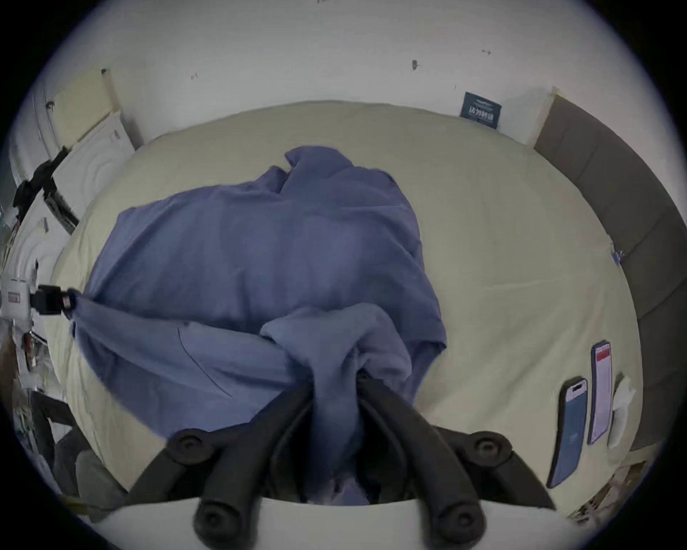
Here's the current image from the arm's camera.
Looking through the camera, pixel (424, 139) is about 39.5 cm away.
The distance between the lens and pixel (482, 263) is 21.3 cm.
In the real scene, pixel (424, 139) and pixel (205, 213) are separated by 47.7 cm, point to point.
